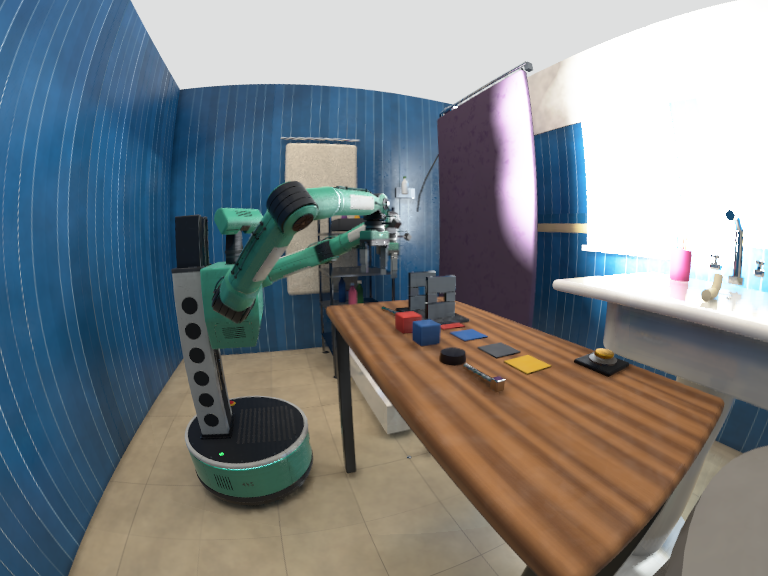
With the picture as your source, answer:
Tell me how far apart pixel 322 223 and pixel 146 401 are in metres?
2.058

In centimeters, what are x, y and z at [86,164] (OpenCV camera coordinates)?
(-145.8, -60.5, 95.6)

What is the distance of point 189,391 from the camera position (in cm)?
193.4

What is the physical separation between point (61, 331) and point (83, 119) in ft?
3.243

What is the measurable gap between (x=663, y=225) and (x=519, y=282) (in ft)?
3.433

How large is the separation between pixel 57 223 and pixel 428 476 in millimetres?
2006

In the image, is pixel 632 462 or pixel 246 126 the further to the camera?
pixel 246 126

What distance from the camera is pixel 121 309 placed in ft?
4.635

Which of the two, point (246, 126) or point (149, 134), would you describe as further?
point (246, 126)

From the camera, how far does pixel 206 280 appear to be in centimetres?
93.9

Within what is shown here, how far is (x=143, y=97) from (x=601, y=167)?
326.0 centimetres

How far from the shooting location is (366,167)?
2883mm

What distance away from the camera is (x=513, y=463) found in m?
0.317

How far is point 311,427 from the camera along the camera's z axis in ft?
5.442

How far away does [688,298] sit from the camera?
0.457 m

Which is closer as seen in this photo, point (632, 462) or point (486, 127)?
point (632, 462)

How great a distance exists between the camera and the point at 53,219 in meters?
0.755

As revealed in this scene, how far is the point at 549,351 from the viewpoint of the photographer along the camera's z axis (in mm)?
670

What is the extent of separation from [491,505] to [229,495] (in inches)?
46.09

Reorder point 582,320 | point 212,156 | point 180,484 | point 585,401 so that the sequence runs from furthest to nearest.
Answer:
point 212,156, point 582,320, point 180,484, point 585,401

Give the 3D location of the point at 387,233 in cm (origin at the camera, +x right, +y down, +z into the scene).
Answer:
(1.2, -18.3, 104.4)

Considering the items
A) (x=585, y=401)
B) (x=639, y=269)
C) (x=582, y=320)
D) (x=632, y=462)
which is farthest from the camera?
(x=582, y=320)

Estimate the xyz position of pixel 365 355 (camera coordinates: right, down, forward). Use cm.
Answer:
(-4.2, 15.4, 70.3)
